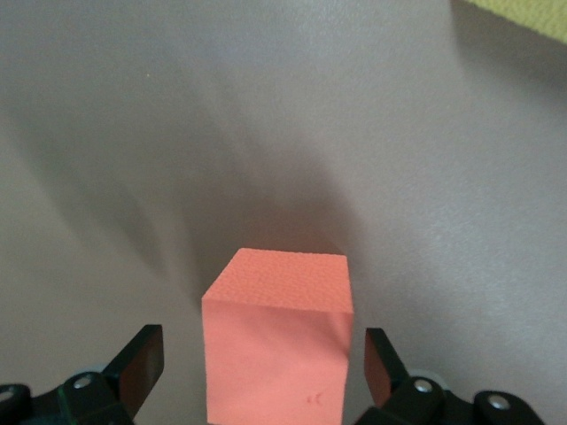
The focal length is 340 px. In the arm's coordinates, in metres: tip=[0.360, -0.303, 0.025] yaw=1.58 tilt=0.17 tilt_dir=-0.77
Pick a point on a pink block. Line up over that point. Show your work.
Pink block: pixel (278, 307)
Spot straight below the gripper: (264, 346)
Offset right in the image ~ 0.011 m
Offset up in the image ~ 0.032 m
Image right, in the arm's axes = (cos(yaw), sin(yaw)) = (cos(1.58), sin(1.58)) = (-0.009, 1.000)
Image up, in the arm's axes = (-sin(yaw), cos(yaw)) = (-1.000, -0.009)
Move = offset right * image right + offset up * image up = 0.011 * (-0.009, 1.000) + 0.032 * (-1.000, -0.009) = (-0.032, 0.011) m
Target = tip + move = (0.360, -0.303) + (-0.032, 0.011) = (0.328, -0.292) m
Length of the move = sqrt((-0.032)**2 + 0.011**2) = 0.034 m
Lined up before moving (within 0.02 m)? 0.034 >= 0.02, so no
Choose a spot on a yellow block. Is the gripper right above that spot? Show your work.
Yellow block: pixel (544, 17)
Spot straight below the gripper: (264, 346)
Offset right in the image ~ 0.114 m
Offset up in the image ~ 0.142 m
Image right, in the arm's axes = (cos(yaw), sin(yaw)) = (cos(1.58), sin(1.58)) = (-0.009, 1.000)
Image up, in the arm's axes = (-sin(yaw), cos(yaw)) = (-1.000, -0.009)
Move = offset right * image right + offset up * image up = 0.114 * (-0.009, 1.000) + 0.142 * (-1.000, -0.009) = (-0.143, 0.113) m
Target = tip + move = (0.360, -0.303) + (-0.143, 0.113) = (0.217, -0.190) m
Length of the move = sqrt((-0.143)**2 + 0.113**2) = 0.182 m
Lined up (within 0.02 m)? 0.182 >= 0.02, so no
